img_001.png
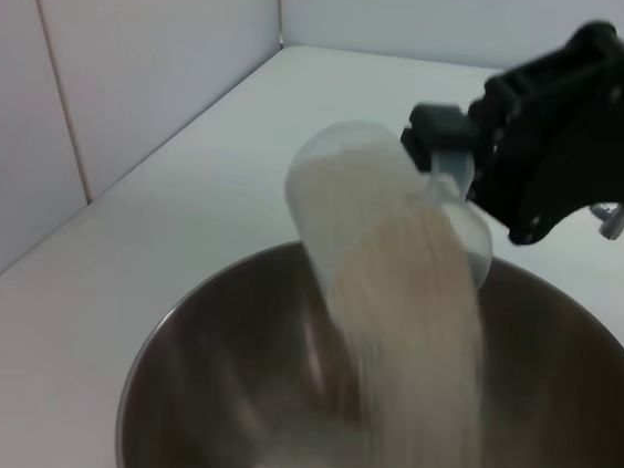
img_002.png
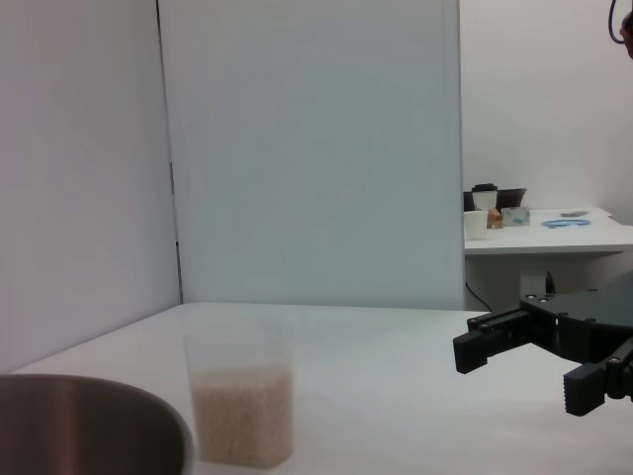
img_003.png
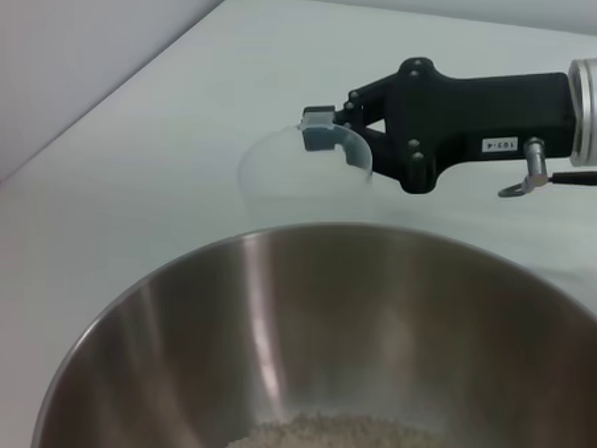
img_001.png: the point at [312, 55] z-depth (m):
0.827
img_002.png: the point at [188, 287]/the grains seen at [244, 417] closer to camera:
grains seen at [244, 417]
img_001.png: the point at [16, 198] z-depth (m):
0.495
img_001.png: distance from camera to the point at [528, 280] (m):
0.356
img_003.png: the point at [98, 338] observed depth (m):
0.316
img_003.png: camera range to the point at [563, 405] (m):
0.346
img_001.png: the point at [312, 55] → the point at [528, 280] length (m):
0.541
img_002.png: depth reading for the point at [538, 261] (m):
1.647
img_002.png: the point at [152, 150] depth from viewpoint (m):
0.810
